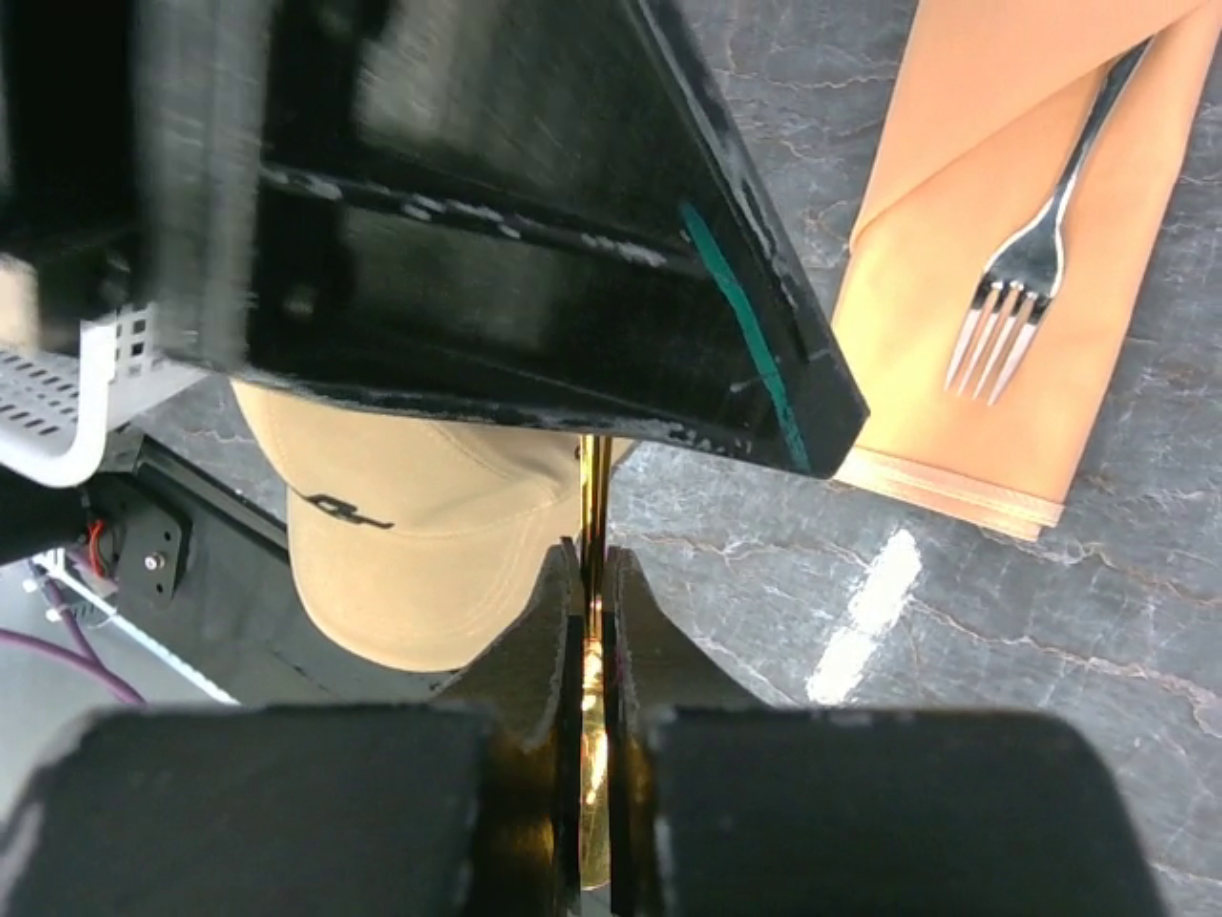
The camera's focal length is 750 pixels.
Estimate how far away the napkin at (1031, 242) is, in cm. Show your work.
Real size: about 8.9 cm
Edge pixels: (865, 194), (1140, 275)
Size in the image = sqrt((1140 - 865)^2 + (275 - 194)^2) = 287 px
Depth = focal length * real size / size in the image = 750 * 8.9 / 287 = 23.3 cm
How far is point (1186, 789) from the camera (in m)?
0.28
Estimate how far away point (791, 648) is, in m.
0.32
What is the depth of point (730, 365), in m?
0.09
